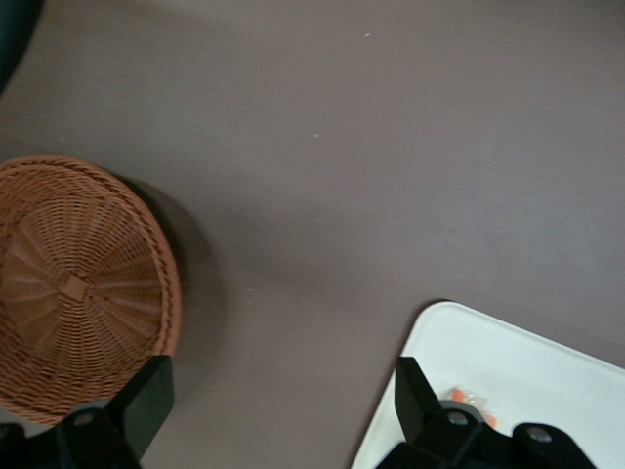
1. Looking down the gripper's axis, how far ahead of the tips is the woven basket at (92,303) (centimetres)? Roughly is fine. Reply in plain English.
Estimated 26 cm.
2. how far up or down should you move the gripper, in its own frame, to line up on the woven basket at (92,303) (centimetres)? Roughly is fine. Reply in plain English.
It's 6 cm down.
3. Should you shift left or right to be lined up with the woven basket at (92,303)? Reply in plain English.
Left!
